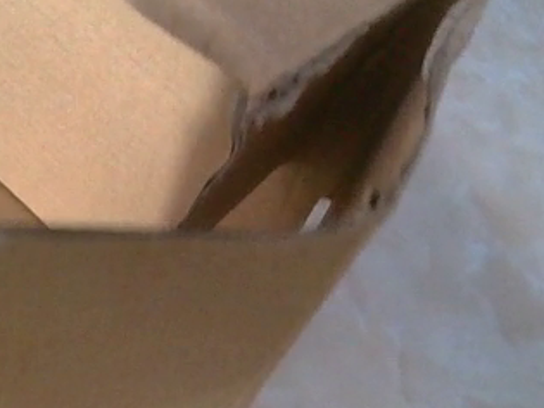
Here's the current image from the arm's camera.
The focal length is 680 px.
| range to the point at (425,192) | 27.9cm |
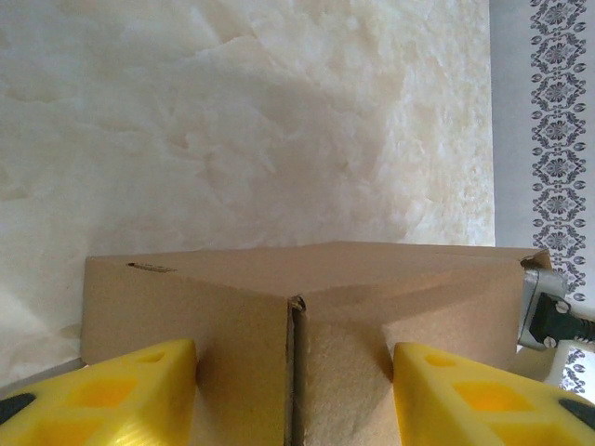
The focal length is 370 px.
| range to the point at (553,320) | 19.2cm |
